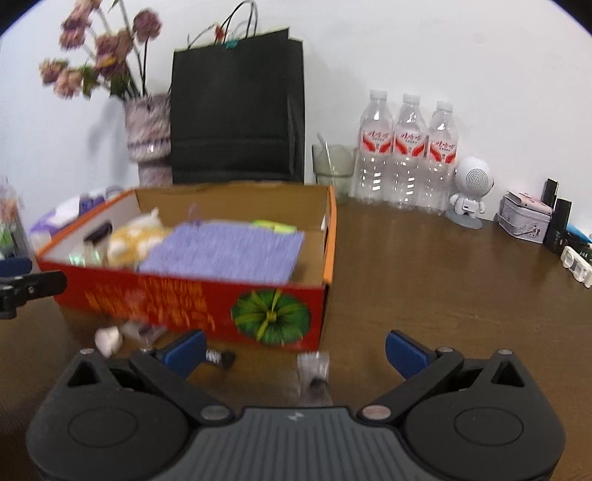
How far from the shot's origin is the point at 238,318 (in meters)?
0.200

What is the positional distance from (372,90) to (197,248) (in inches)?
16.39

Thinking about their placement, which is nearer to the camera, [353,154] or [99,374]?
[99,374]

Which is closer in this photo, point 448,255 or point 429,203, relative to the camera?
point 448,255

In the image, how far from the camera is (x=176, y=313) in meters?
0.210

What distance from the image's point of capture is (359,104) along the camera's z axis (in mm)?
466

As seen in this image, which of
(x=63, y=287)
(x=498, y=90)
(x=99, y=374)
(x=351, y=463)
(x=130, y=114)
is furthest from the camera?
(x=130, y=114)

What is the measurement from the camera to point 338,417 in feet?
0.177

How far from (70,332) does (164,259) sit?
0.142 meters

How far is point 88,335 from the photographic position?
215 mm

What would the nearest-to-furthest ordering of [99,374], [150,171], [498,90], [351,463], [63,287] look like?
[351,463] → [99,374] → [63,287] → [498,90] → [150,171]

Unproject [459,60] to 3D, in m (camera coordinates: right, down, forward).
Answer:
(0.317, -0.402, 0.351)

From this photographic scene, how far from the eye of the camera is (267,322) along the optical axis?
19.8cm

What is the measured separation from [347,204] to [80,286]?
0.461 m

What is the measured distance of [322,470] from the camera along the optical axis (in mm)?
39

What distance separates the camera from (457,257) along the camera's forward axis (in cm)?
35.8

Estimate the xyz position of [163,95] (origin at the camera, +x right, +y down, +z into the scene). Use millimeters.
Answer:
(-283, -364, 451)

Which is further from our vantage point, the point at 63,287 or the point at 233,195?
the point at 233,195

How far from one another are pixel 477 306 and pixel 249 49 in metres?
0.520

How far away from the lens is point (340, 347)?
0.224m

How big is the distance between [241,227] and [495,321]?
0.296 m

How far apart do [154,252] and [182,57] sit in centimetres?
42.2

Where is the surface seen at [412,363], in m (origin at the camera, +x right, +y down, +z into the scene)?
(0.049, 0.041, 0.105)
